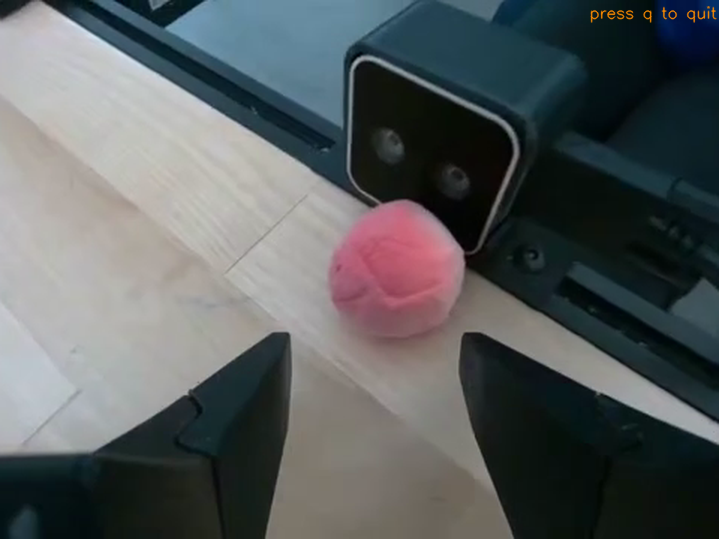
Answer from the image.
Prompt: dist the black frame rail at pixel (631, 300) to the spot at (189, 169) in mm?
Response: The distance is about 135 mm.

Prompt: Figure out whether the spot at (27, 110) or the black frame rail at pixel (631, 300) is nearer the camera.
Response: Pretty sure it's the black frame rail at pixel (631, 300).

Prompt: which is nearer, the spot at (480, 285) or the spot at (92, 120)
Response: The spot at (480, 285), I think.

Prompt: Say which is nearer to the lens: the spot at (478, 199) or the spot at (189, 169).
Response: The spot at (478, 199) is closer to the camera.

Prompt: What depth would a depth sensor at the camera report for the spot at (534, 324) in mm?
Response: That's 125 mm.

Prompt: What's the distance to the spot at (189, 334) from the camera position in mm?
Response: 127 mm or so.

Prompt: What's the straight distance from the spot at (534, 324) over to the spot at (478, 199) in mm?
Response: It's about 38 mm.

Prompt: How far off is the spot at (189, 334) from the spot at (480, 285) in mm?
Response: approx 79 mm

